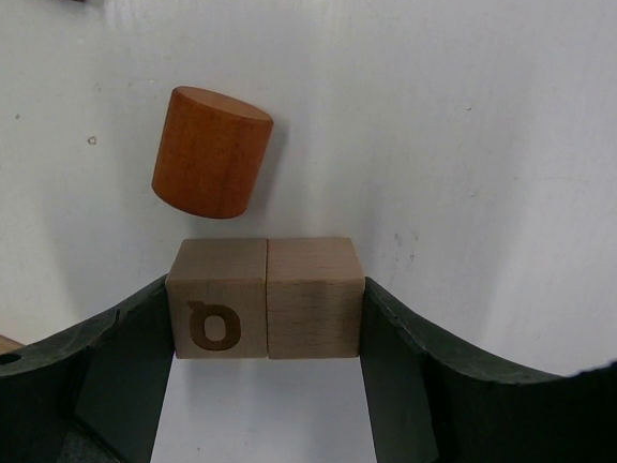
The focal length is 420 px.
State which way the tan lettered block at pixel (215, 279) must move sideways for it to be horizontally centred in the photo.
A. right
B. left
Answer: A.
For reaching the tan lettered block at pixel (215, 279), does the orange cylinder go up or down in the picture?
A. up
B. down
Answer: B.
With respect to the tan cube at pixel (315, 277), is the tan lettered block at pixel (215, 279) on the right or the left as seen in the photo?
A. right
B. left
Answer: B.
